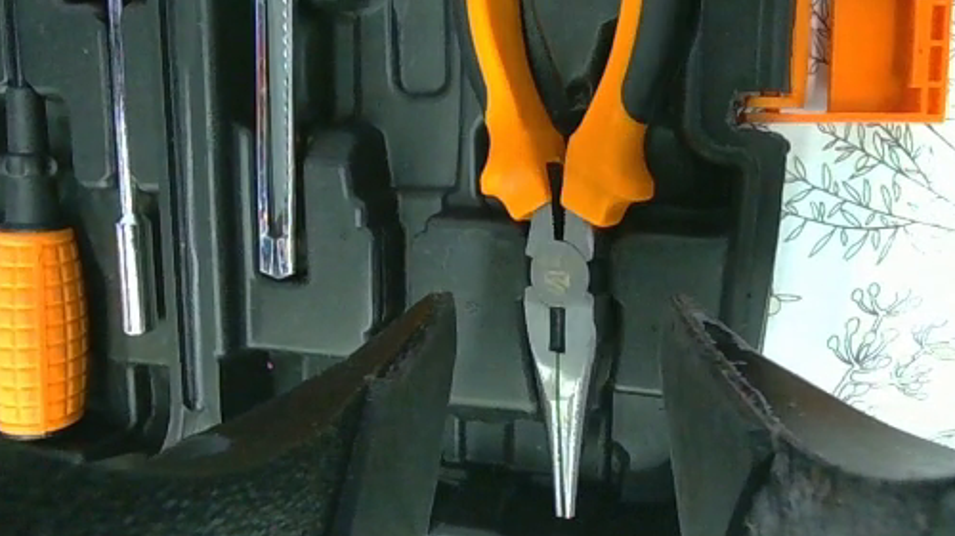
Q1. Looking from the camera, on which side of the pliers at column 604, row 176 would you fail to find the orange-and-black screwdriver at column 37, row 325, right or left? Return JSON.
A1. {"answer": "right"}

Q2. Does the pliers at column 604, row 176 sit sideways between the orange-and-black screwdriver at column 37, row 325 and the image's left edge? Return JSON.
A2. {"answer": "no"}

